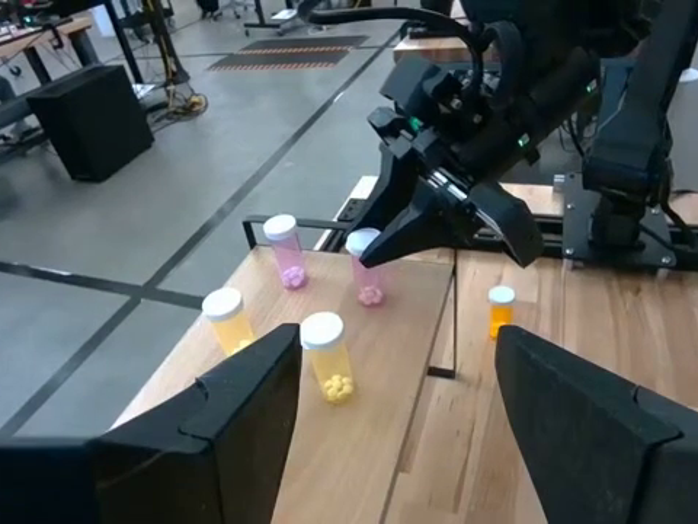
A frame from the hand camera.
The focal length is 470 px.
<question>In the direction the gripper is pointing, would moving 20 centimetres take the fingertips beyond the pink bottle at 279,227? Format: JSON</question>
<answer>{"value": false}</answer>
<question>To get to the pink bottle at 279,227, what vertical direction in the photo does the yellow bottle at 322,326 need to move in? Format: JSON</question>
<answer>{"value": "up"}</answer>
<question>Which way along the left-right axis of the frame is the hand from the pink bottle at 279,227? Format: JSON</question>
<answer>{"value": "right"}</answer>
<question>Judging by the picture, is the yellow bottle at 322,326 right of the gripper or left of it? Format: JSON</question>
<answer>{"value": "left"}</answer>
